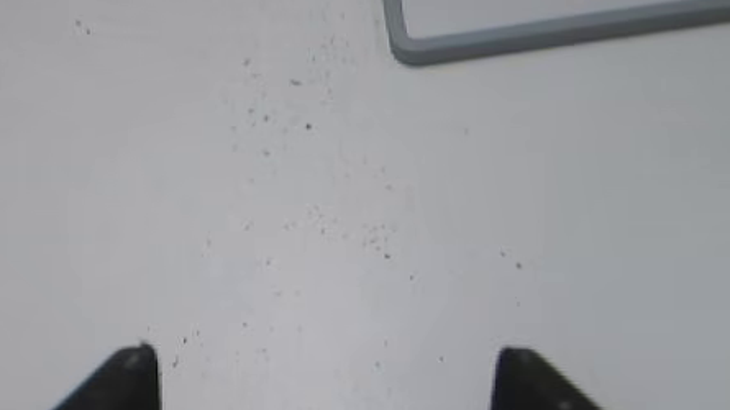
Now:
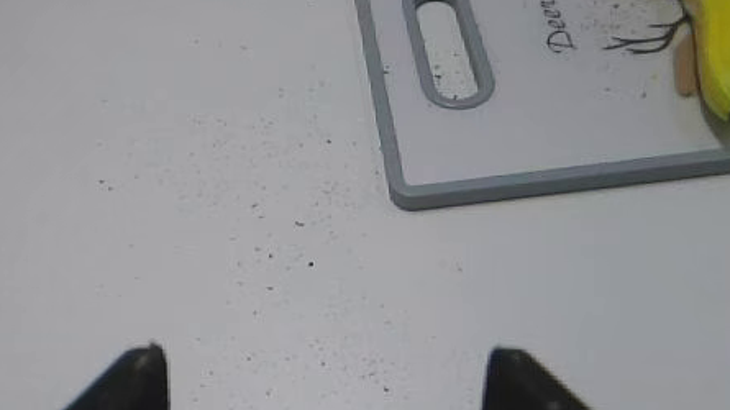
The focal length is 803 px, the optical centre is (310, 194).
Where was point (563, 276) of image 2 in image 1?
[573, 135]
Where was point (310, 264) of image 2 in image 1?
[308, 127]
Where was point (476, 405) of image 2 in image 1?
[479, 271]
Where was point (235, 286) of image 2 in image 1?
[229, 151]
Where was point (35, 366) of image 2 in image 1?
[27, 237]
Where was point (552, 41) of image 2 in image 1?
out of view
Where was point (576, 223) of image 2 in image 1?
[589, 77]
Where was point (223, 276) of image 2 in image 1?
[217, 140]
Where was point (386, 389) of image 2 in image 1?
[387, 256]
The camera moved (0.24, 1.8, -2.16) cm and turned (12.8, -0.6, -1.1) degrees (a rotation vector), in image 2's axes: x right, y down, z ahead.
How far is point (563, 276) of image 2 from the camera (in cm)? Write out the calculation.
In image 1: (573, 135)
Lens distortion: small
With the camera's turn undone = (573, 135) rotated by (-12.8, 0.6, 1.1) degrees = (584, 321)
Shift in y = 321 - 276 = 45 px
Pixels from centre = 321 - 194 = 127 px
Depth = (focal length × move down - pixels from centre × move ahead) / shift = (803 × 1.8 - 127 × (-2.16)) / 45 = (1445.4 - (-274.32)) / 45 = 1719.72 / 45 = 38.2 cm
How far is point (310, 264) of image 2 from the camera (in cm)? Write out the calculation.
In image 1: (308, 127)
Lens distortion: small
With the camera's turn undone = (308, 127) rotated by (-12.8, 0.6, 1.1) degrees = (316, 307)
Shift in y = 307 - 264 = 43 px
Pixels from centre = 307 - 194 = 113 px
Depth = (focal length × move down - pixels from centre × move ahead) / shift = (803 × 1.8 - 113 × (-2.16)) / 43 = (1445.4 - (-244.08)) / 43 = 1689.48 / 43 = 39.3 cm
